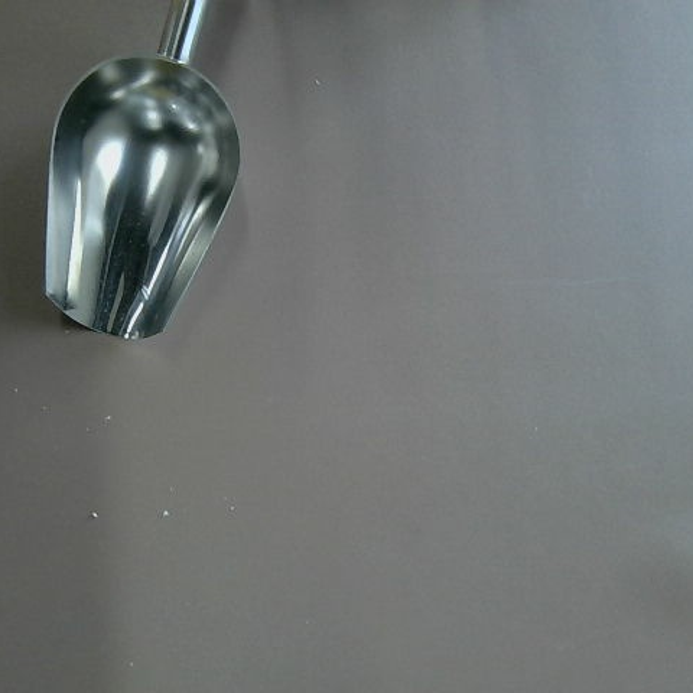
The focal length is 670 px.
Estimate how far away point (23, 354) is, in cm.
37.9
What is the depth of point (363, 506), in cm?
38.9
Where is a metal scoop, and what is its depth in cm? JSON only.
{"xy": [143, 195], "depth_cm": 36.0}
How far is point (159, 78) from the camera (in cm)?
34.1
